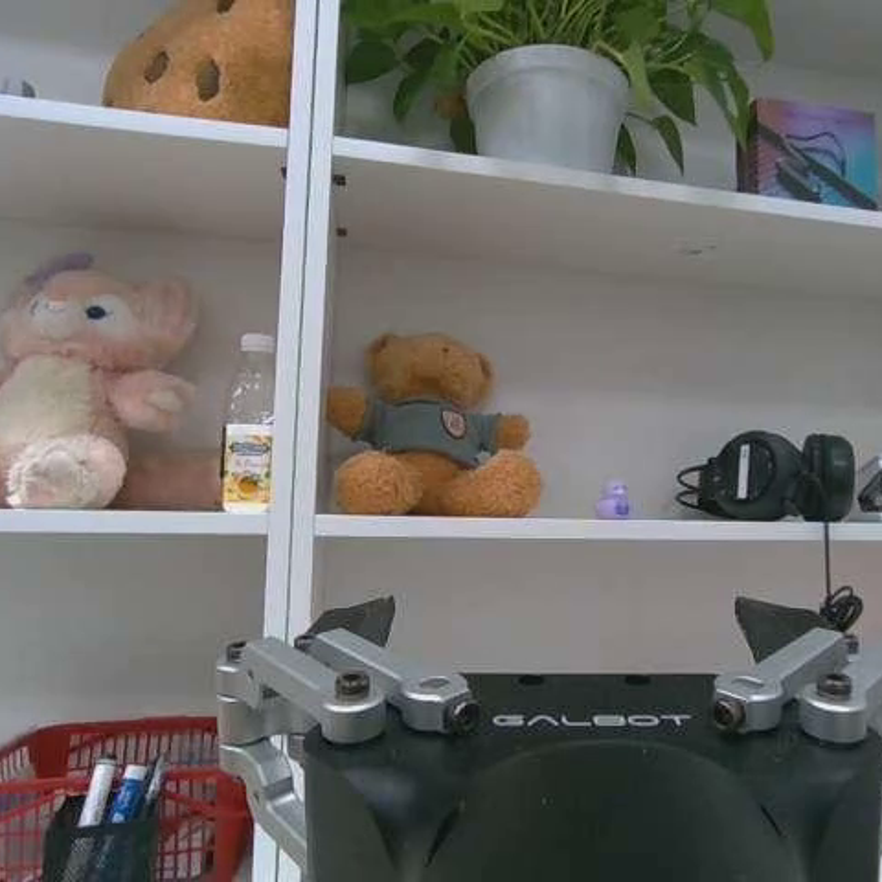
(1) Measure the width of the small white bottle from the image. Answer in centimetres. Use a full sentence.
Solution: For the small white bottle, the width is 4.3 centimetres.
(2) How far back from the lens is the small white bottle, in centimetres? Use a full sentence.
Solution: From the lens, the small white bottle is about 64.5 centimetres away.
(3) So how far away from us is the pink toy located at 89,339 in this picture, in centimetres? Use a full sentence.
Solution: The range from the camera to the pink toy located at 89,339 is 70.4 centimetres.
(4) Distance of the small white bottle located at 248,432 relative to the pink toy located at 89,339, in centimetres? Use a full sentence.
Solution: The Euclidean distance from the pink toy located at 89,339 to the small white bottle located at 248,432 measures 21.3 centimetres.
